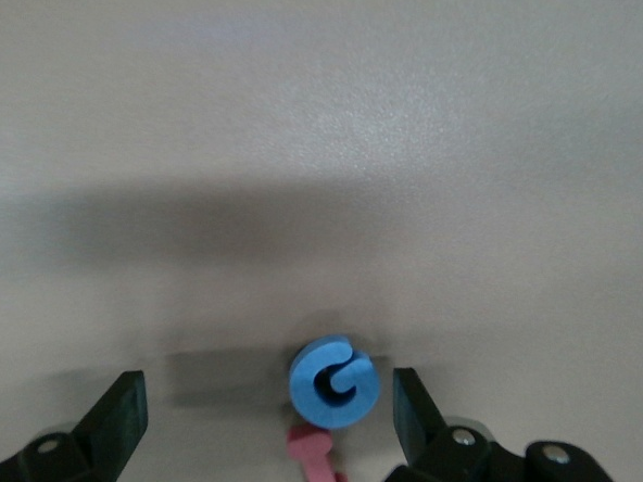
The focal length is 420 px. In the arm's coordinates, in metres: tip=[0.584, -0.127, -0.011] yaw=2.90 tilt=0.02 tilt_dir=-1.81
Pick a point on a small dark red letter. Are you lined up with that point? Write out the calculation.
Small dark red letter: at (312, 451)
Going straight down, the gripper lands at: (270, 376)
Gap right in the picture ≈ 0.016 m
Gap up in the picture ≈ -0.024 m
Picture right, in the arm's axes = (cos(yaw), sin(yaw)) = (cos(2.90), sin(2.90)) = (-0.971, 0.239)
Picture up, in the arm's axes = (-sin(yaw), cos(yaw)) = (-0.239, -0.971)
Move = gap right · picture right + gap up · picture up = 0.016 · (-0.971, 0.239) + (-0.024) · (-0.239, -0.971) = (-0.010, 0.027) m
New position = tip + move = (0.584, -0.127) + (-0.010, 0.027) = (0.574, -0.100) m
Length of the move = √((-0.010)² + 0.027²) = 0.029 m
Lined up (within 0.02 m)? 0.029 ≥ 0.02, so no
